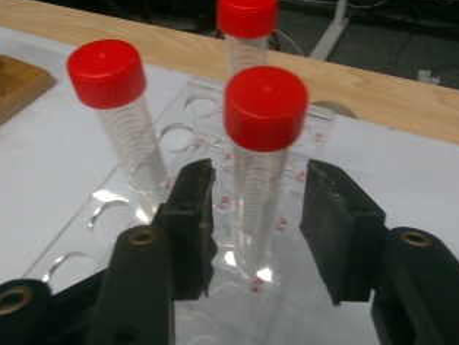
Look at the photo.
Prompt: Suppose you stand behind the camera facing the same way. Which shoulder, right or left, is the red cap seen at 104,65 closer to?
Response: left

Prompt: With sorted(objs, key=lambda o: o.x), would the red cap seen at 104,65 appear before or after a detection at the image's centre column?
Response: before

